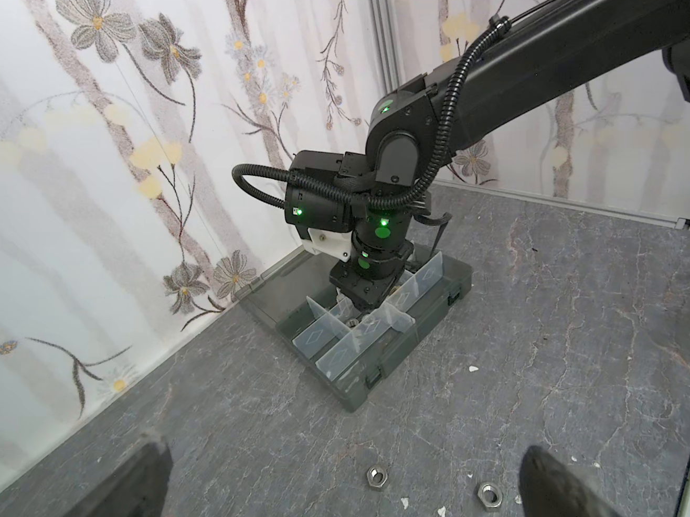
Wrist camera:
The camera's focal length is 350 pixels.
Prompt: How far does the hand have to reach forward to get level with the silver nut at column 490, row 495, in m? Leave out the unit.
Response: 0.171

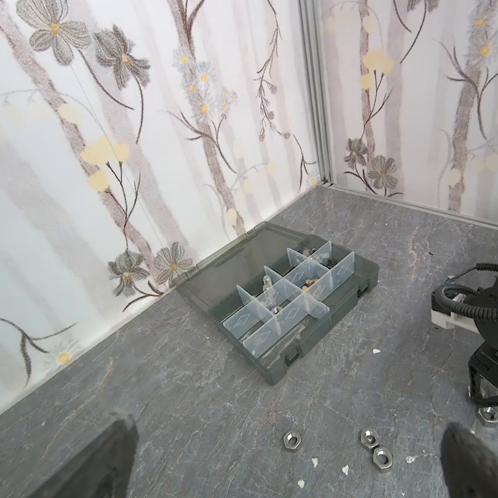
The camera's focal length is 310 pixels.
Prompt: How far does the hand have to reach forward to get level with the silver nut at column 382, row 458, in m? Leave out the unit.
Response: 0.185

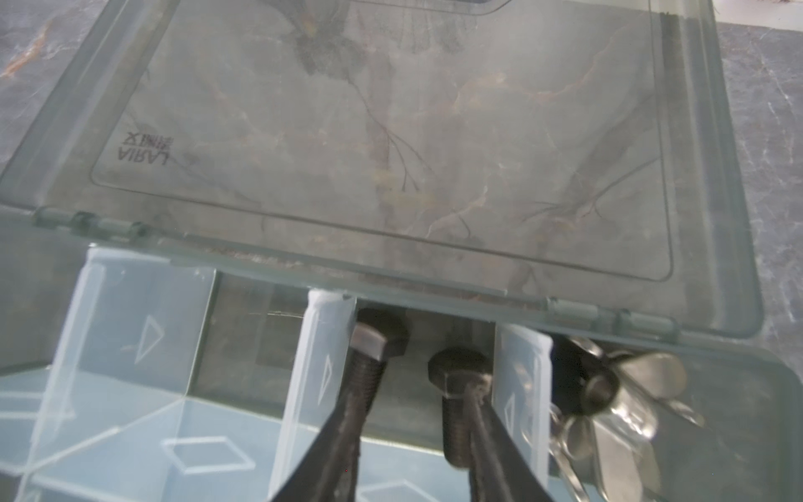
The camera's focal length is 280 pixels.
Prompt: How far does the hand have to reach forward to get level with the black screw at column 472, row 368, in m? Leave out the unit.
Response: 0.021

